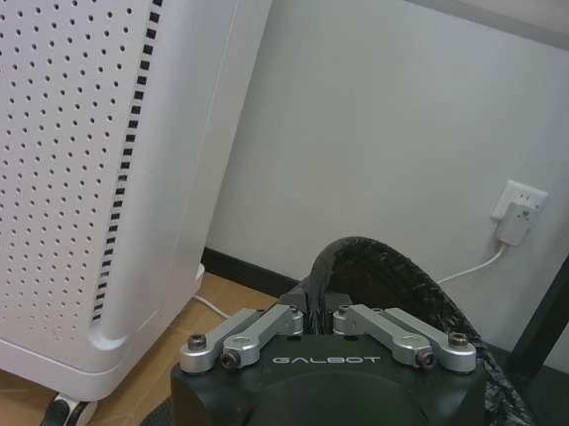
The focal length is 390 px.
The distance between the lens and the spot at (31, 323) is 44.7 cm.
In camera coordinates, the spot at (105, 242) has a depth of 40.5 cm.
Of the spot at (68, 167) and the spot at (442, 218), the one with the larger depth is the spot at (442, 218).
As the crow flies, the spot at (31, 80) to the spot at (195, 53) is 15.7 cm.
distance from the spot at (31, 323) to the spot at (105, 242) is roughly 14.6 cm
